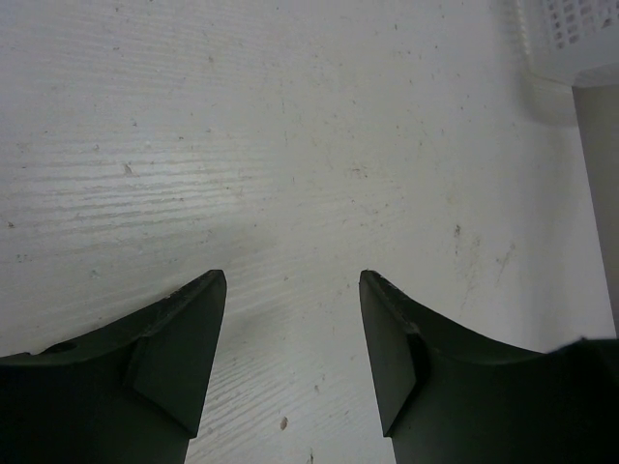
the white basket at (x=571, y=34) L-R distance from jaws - Right by 281 millimeters
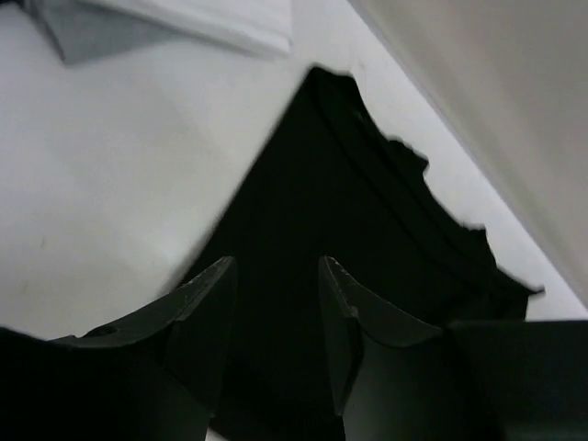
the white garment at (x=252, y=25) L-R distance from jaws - Left by 20 millimeters
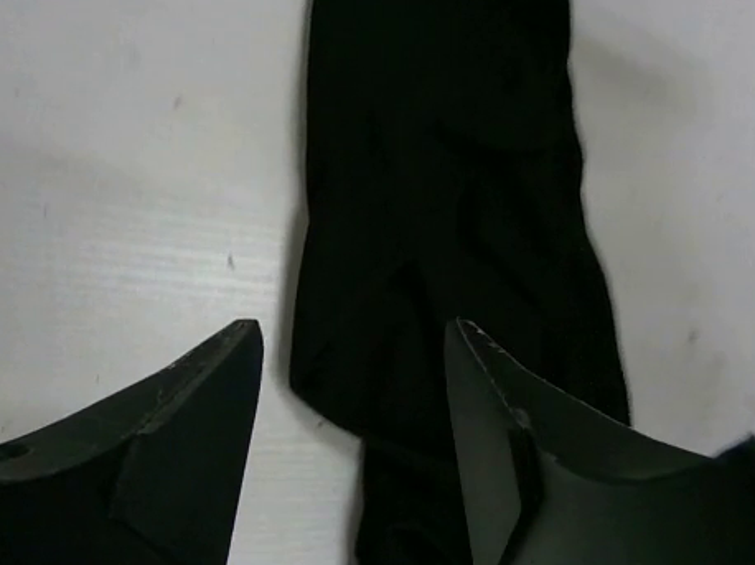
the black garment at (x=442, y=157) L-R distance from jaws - Right by 38 millimeters
